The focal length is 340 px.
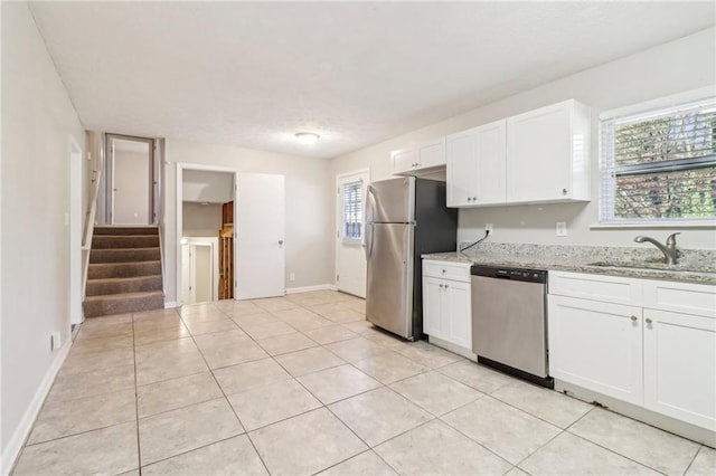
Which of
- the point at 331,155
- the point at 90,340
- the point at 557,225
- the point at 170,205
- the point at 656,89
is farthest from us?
the point at 331,155

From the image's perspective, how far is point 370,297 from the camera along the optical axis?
3824 millimetres

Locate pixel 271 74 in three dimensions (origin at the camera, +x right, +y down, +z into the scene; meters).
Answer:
(-0.72, -1.36, 2.80)

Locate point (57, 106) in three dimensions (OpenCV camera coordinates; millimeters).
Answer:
(-2487, -1088, 2795)

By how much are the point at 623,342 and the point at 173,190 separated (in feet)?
17.0

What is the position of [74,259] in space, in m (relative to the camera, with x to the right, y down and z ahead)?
(-3.28, 0.25, 3.90)

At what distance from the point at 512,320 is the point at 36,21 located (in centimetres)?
379

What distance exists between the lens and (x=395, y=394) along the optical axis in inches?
91.3

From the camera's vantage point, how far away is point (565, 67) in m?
2.67

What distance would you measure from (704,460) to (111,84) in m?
4.83

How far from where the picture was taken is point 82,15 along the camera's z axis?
2.07 meters

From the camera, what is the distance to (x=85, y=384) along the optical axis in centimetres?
244

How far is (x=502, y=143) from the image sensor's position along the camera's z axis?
2947 mm

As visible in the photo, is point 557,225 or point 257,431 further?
point 557,225

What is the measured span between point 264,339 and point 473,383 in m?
2.05

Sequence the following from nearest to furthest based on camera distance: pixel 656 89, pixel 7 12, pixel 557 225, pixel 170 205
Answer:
pixel 7 12 → pixel 656 89 → pixel 557 225 → pixel 170 205

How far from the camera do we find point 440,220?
3582 millimetres

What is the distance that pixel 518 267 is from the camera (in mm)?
2533

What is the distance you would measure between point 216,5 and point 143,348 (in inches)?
116

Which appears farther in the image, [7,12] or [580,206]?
[580,206]

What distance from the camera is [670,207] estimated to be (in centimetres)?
233

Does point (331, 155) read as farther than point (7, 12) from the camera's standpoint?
Yes

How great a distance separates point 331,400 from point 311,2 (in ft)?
8.05
